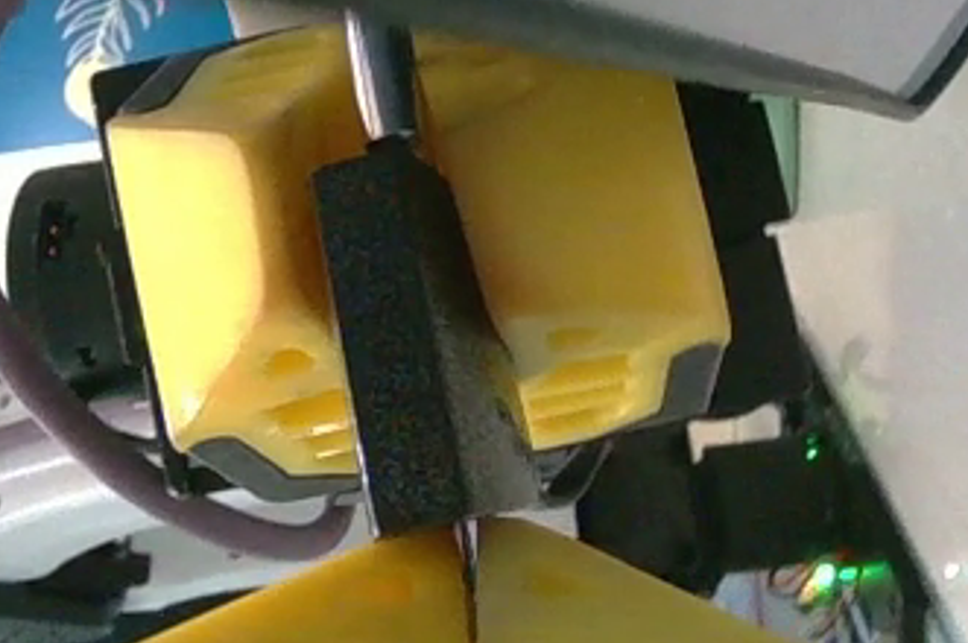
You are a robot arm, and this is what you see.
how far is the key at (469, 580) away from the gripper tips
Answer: 1.6 centimetres
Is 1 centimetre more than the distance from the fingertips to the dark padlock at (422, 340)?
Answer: no
